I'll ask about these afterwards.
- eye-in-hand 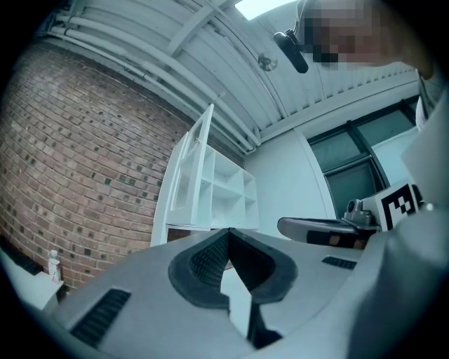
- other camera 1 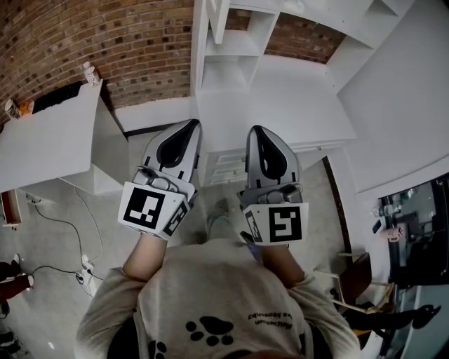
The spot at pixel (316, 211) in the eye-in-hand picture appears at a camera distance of 94.8 centimetres.
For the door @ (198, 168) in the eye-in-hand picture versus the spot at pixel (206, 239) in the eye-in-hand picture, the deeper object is the door @ (198, 168) in the eye-in-hand picture.
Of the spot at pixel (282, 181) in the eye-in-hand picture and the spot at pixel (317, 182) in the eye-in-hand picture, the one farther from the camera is the spot at pixel (282, 181) in the eye-in-hand picture.
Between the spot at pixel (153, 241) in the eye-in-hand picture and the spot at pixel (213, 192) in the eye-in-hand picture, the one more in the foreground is the spot at pixel (153, 241) in the eye-in-hand picture.
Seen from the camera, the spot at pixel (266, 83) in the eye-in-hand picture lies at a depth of 108.2 centimetres.
